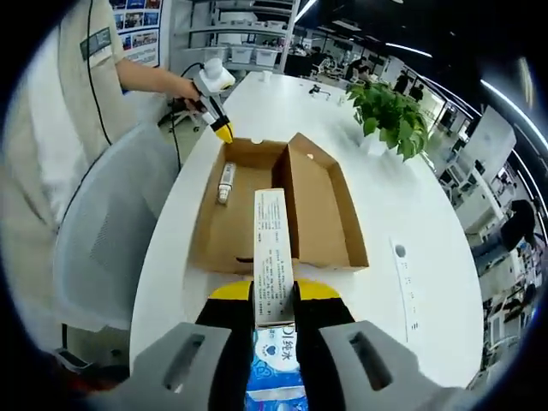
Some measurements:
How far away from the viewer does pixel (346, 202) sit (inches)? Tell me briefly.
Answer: Close to 15.8 in.
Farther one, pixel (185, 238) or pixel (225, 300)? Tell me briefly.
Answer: Pixel (185, 238) is further away.
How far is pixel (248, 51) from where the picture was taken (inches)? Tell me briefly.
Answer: Roughly 67.3 in from the viewpoint.
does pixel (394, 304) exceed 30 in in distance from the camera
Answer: no
